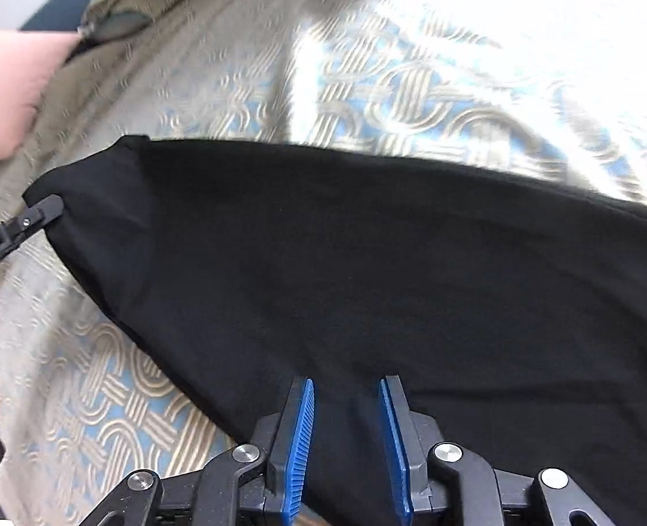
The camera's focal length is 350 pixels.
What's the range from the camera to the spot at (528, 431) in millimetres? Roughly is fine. 125
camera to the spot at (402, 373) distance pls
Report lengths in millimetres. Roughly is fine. 161
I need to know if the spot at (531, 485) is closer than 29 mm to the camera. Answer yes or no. No
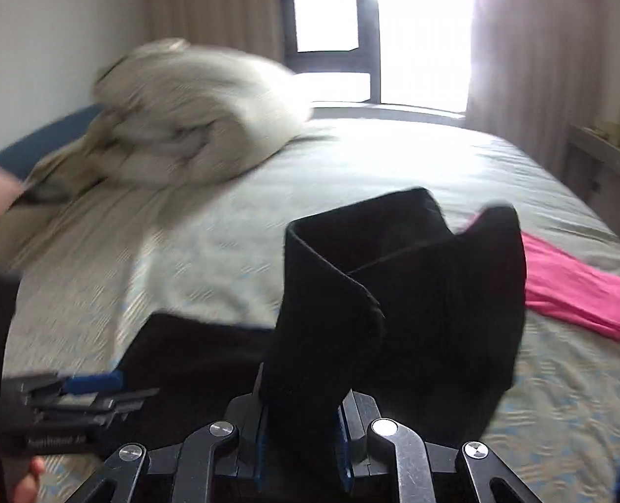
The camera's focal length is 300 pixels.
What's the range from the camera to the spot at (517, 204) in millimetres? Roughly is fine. 579
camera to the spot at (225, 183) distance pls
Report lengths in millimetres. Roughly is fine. 712
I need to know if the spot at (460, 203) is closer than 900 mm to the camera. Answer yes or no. Yes
